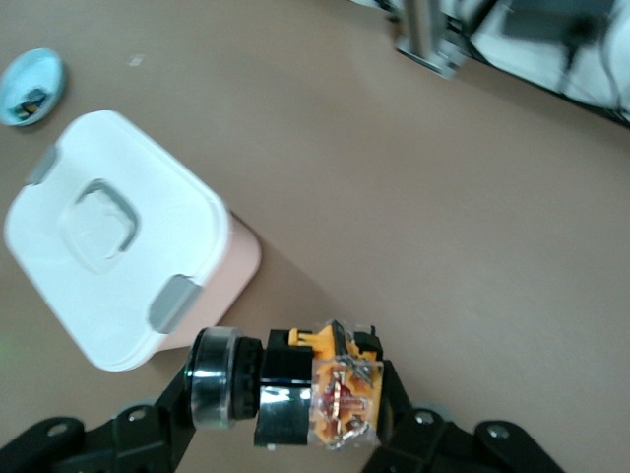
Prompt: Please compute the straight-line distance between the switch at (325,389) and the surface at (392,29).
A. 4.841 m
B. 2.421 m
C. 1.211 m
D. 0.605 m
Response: D

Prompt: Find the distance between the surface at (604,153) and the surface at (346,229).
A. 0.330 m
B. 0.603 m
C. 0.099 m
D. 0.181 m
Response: A

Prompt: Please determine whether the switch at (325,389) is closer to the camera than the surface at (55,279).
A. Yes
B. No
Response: A

